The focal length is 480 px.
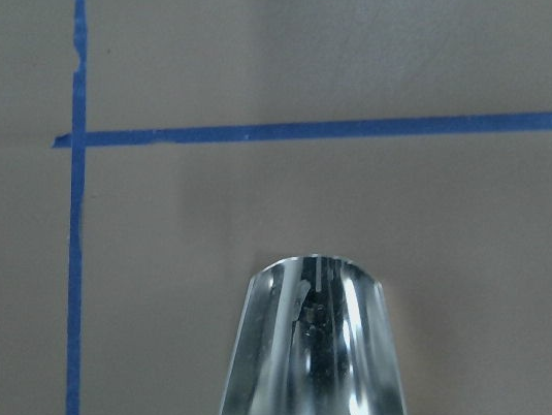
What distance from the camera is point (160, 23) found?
30.8 cm

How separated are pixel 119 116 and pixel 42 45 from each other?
76 mm

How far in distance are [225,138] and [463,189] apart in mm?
143

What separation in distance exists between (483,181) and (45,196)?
27.3cm

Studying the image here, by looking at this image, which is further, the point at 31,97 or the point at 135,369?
the point at 31,97

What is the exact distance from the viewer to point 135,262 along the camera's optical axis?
11.88 inches

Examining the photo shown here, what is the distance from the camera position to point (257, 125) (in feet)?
0.957

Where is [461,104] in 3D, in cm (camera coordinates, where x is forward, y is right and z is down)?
(27.1, 10.4, -5.8)

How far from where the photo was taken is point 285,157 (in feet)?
0.944

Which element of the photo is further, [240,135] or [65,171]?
[65,171]

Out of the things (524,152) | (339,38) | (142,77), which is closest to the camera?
(524,152)

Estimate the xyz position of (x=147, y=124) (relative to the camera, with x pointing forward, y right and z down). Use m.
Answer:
(0.305, -0.082, -0.053)

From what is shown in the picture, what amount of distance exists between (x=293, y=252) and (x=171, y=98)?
0.124 m

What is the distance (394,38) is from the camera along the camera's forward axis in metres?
0.280

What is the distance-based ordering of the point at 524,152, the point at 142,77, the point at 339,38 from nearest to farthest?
the point at 524,152
the point at 339,38
the point at 142,77

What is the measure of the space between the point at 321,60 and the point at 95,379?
245 millimetres

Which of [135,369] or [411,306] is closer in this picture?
[411,306]

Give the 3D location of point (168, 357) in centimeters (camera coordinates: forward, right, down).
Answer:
(29.5, -6.7, 9.4)

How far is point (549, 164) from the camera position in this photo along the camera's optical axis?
26.2 cm

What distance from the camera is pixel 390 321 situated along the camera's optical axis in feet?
0.892

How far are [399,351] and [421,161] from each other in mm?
109

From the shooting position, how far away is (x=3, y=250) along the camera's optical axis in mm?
320

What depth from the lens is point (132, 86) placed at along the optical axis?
308 mm
